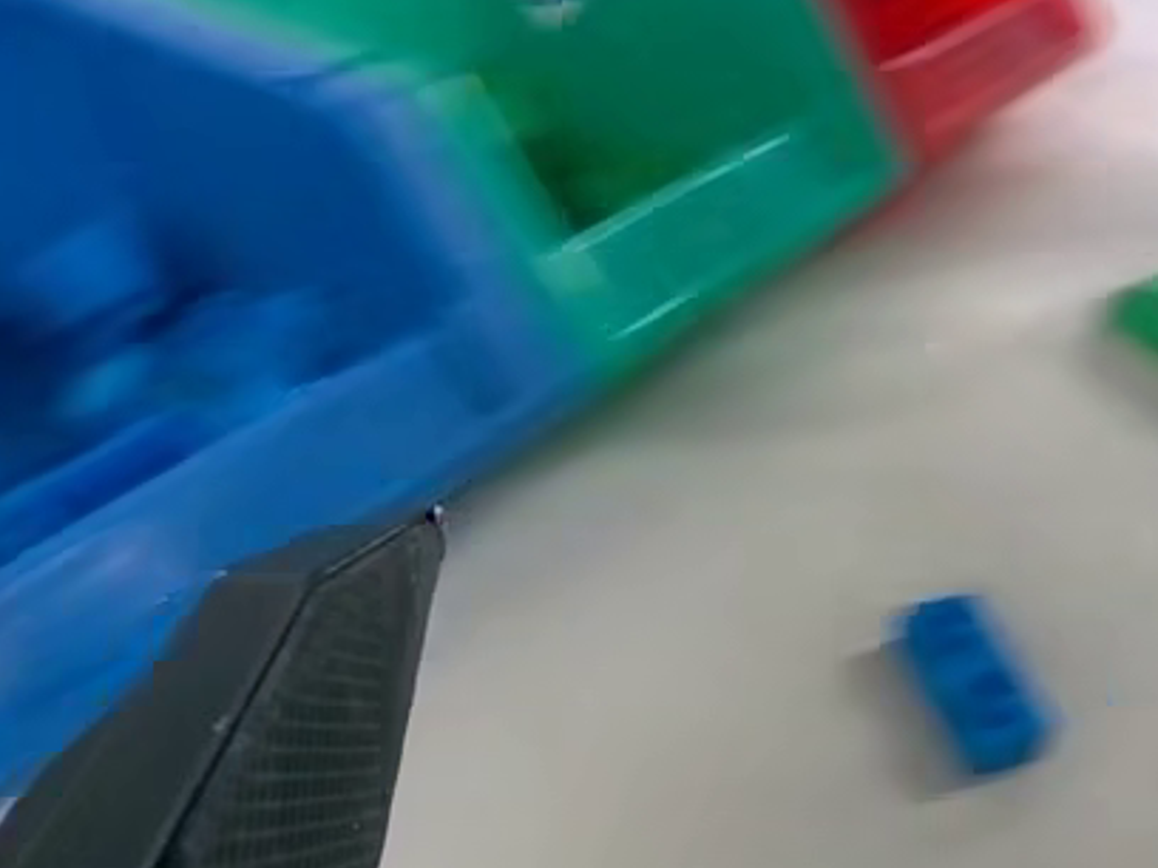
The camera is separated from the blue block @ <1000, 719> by 7 in.
